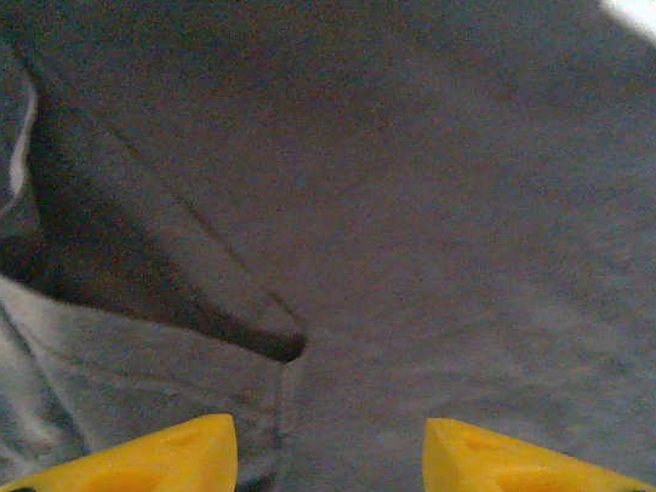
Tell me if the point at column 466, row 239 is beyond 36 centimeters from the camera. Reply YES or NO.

NO

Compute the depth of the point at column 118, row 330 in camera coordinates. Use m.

I'd estimate 0.162 meters.

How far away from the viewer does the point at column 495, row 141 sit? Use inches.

7.3 inches, roughly.

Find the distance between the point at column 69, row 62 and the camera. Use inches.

I'd estimate 6.3 inches.

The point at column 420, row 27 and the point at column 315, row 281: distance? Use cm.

It's about 10.1 centimeters.

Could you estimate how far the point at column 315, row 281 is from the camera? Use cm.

It's roughly 17.9 centimeters from the lens.

